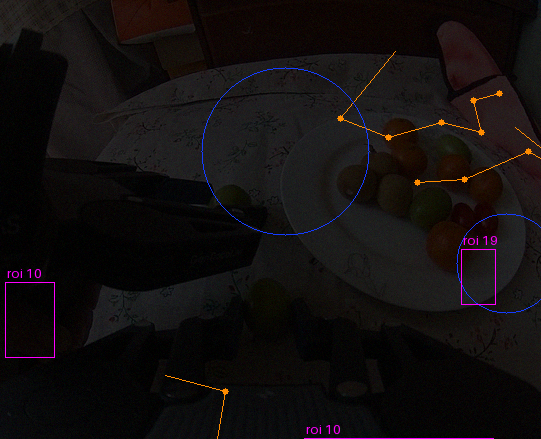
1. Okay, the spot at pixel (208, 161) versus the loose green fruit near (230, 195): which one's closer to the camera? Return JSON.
{"estimate": "loose green fruit near (230, 195)"}
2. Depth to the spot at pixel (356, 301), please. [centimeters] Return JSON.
{"estimate_cm": 16.4}
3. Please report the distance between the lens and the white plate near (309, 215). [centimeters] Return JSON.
{"estimate_cm": 19.7}
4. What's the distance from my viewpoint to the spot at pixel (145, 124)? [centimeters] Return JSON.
{"estimate_cm": 35.7}
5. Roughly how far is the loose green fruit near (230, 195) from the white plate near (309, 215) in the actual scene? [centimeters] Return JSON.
{"estimate_cm": 5.5}
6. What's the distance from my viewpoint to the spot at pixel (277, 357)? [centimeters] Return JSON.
{"estimate_cm": 15.2}
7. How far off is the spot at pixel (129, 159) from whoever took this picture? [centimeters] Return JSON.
{"estimate_cm": 31.0}
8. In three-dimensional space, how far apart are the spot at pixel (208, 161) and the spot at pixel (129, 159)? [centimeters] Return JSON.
{"estimate_cm": 10.9}
